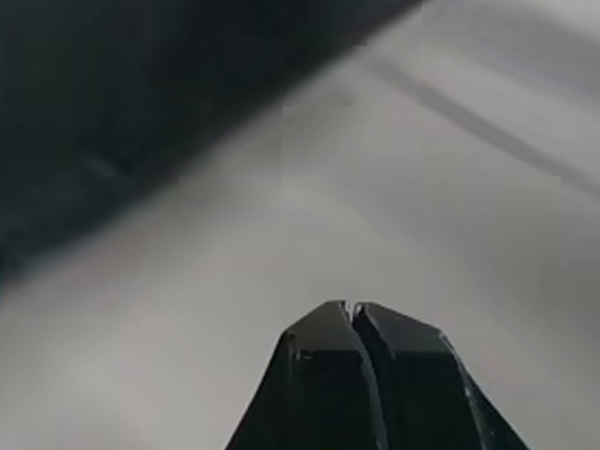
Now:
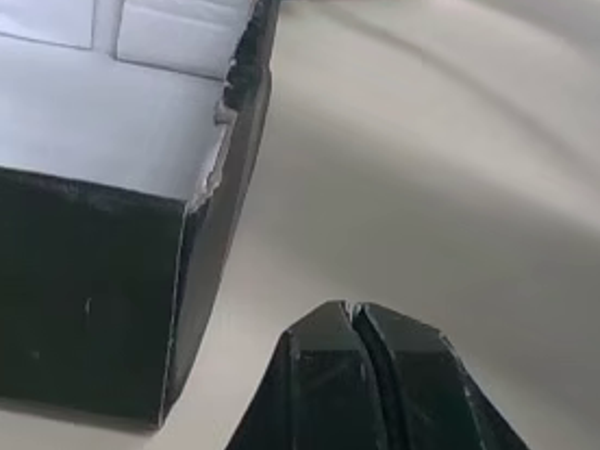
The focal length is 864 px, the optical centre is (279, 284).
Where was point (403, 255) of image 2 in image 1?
[549, 198]
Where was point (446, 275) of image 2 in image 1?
[593, 223]
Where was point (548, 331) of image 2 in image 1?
out of view
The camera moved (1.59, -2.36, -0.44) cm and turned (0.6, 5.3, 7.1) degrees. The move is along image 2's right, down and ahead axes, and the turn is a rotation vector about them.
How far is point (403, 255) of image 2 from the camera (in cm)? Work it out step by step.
In image 1: (549, 198)
Lens distortion: small
Without the rotation = (549, 198) rotated by (-0.6, -5.3, -7.1) degrees = (452, 182)
Shift in y = 182 - 255 = -73 px
Pixels from centre = 182 - 284 = -102 px
Depth = (focal length * move down - pixels from centre * move ahead) / shift = (864 * (-2.36) - (-102) * (-0.44)) / (-73) = (-2039.04 - 44.88) / (-73) = -2083.92 / (-73) = 28.5 cm
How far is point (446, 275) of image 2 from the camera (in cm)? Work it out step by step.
In image 1: (593, 223)
Lens distortion: small
Without the rotation = (593, 223) rotated by (-0.6, -5.3, -7.1) degrees = (496, 201)
Shift in y = 201 - 275 = -74 px
Pixels from centre = 201 - 284 = -83 px
Depth = (focal length * move down - pixels from centre * move ahead) / shift = (864 * (-2.36) - (-83) * (-0.44)) / (-74) = (-2039.04 - 36.52) / (-74) = -2075.56 / (-74) = 28.0 cm
